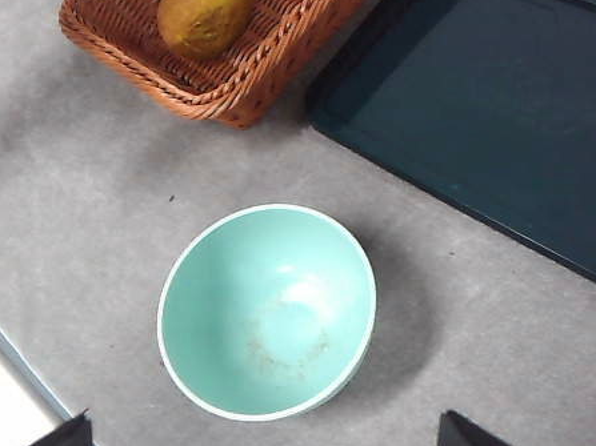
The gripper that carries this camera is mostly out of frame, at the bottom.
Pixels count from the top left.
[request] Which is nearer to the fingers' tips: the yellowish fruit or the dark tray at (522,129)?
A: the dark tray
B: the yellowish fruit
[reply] A
